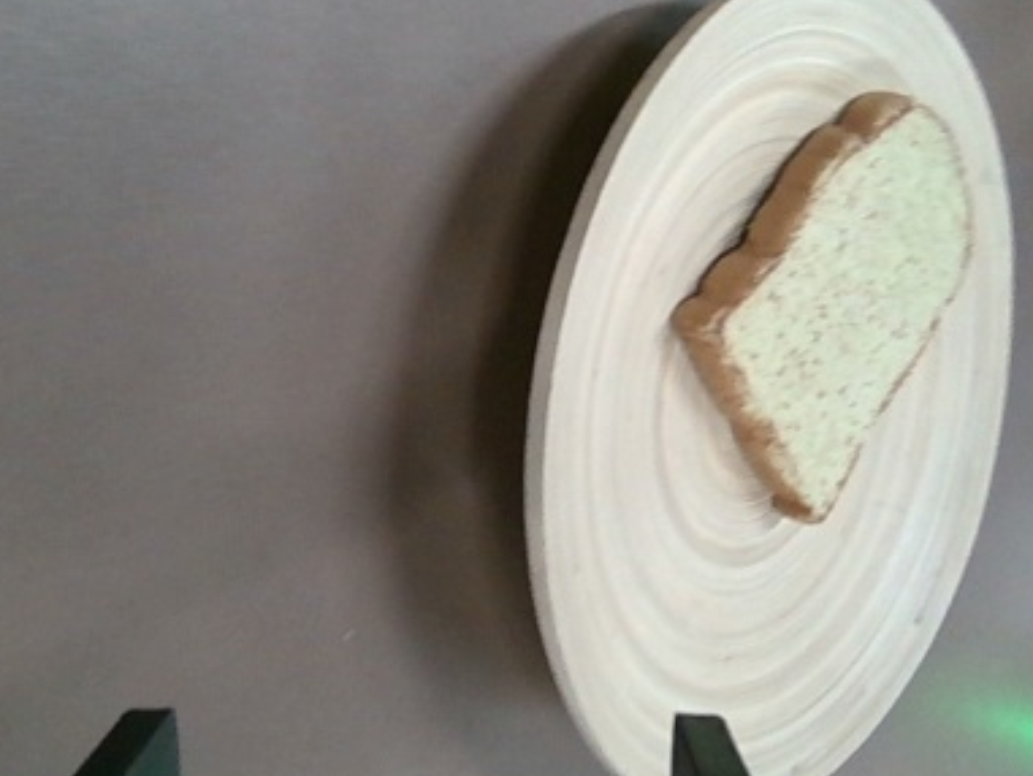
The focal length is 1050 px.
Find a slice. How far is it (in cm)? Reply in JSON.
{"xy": [809, 321], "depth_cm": 36.4}
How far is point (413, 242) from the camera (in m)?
0.288
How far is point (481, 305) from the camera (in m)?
0.308
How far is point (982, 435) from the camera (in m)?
0.481
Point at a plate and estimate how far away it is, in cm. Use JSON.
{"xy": [681, 598], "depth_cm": 36.6}
